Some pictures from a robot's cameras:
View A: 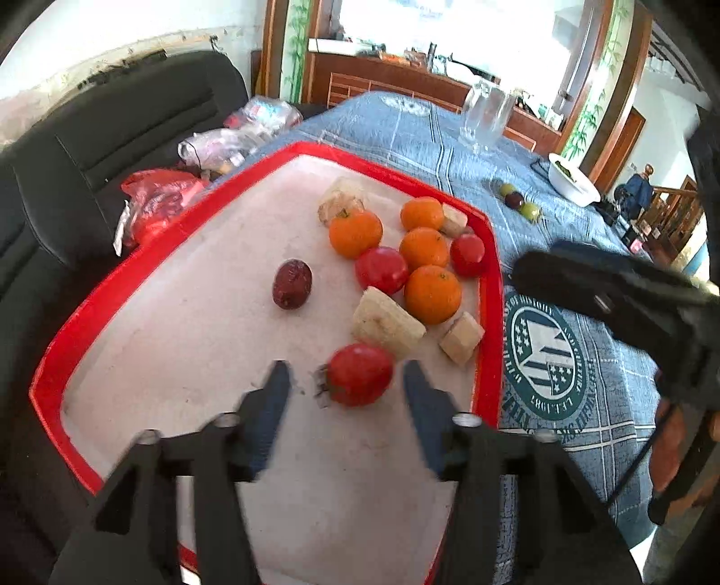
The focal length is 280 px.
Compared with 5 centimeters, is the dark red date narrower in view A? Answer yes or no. yes
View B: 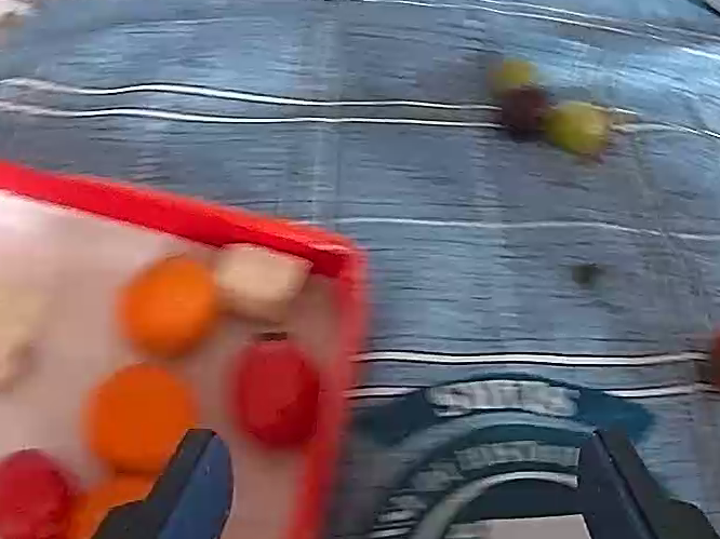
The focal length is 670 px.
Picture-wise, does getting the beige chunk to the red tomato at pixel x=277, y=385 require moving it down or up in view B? down
